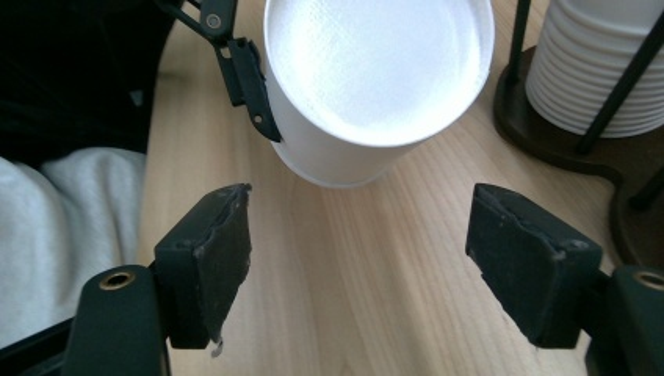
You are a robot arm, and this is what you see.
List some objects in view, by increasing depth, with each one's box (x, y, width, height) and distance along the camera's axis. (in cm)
1. stacked white cup: [526, 0, 138, 138], 15.5 cm
2. black metal cup holder: [493, 0, 171, 268], 17.4 cm
3. light grey cloth: [0, 147, 146, 201], 23.3 cm

